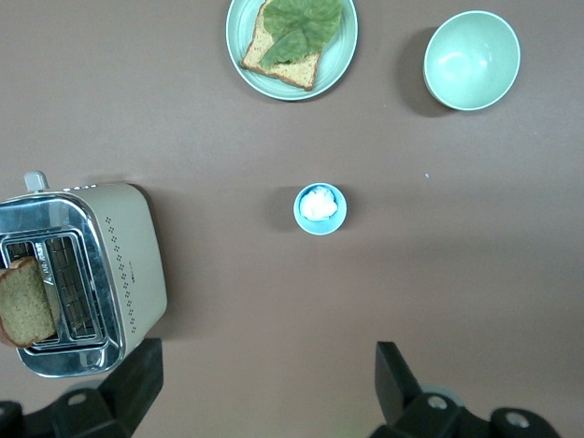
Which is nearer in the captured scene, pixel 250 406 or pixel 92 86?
pixel 92 86

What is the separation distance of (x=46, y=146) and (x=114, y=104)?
141 millimetres

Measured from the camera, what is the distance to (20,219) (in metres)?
0.449

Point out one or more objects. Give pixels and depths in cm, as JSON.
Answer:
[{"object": "green bowl", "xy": [471, 60], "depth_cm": 55.8}, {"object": "toaster", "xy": [131, 267], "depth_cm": 51.3}, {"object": "white-filled cup", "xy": [320, 209], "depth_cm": 57.0}]

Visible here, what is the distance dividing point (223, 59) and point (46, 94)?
0.988 ft

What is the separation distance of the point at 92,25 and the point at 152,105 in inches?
5.95

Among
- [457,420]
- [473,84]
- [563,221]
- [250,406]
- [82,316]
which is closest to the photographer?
[457,420]

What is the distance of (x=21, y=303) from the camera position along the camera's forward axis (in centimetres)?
44.4

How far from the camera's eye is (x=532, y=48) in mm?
558

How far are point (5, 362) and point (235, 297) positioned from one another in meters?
0.461

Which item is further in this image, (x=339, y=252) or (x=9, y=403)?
(x=339, y=252)

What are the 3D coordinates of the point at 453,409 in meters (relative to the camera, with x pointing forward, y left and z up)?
(0.101, -0.046, -0.054)

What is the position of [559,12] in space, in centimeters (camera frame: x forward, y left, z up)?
(54.9, -40.4, 31.2)

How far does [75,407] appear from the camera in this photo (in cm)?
10.0

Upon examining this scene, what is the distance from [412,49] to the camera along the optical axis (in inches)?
22.25

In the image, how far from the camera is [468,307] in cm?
63.1

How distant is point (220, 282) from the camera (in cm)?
64.0

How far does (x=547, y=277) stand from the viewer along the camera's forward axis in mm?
617
